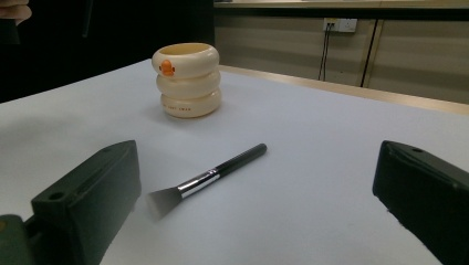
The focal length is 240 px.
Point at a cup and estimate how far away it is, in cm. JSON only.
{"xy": [185, 62], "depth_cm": 33.1}
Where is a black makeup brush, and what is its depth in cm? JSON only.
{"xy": [163, 200], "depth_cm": 22.6}
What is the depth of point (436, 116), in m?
0.346
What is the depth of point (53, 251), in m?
0.057
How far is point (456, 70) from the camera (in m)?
1.159
